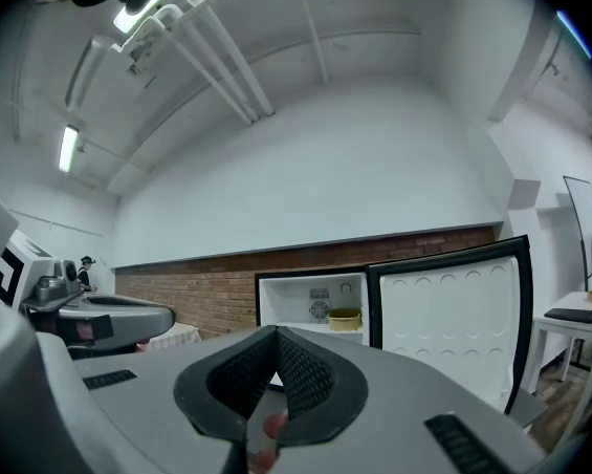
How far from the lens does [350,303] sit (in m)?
0.666

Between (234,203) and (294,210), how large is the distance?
552 mm

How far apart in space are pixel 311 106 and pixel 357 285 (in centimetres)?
165.6

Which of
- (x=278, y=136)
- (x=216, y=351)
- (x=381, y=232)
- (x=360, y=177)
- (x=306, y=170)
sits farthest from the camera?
(x=278, y=136)

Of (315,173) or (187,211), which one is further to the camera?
(187,211)

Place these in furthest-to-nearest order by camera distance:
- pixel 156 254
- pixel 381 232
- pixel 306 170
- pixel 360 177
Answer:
pixel 156 254 → pixel 306 170 → pixel 360 177 → pixel 381 232

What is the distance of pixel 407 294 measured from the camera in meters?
0.358

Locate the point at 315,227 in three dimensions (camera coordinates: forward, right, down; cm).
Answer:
(105.4, 13.3, -6.7)

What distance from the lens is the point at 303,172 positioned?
117.3 centimetres

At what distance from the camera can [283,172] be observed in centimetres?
122.1

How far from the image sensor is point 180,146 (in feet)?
6.206

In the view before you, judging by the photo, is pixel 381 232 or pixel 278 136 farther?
pixel 278 136

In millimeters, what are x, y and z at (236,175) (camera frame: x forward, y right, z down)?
(1352, -544, -574)

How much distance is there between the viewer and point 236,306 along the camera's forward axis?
46.41 inches

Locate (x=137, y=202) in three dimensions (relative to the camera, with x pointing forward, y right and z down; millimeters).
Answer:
(2015, -2793, -659)

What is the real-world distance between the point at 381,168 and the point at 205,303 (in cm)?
185.6

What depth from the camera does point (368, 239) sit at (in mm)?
1012

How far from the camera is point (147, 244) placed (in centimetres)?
162.1

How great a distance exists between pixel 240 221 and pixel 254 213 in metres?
0.136

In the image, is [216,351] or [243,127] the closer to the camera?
[216,351]

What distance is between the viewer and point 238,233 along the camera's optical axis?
1203mm

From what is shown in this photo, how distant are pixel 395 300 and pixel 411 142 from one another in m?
1.270

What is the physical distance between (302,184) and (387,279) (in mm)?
932
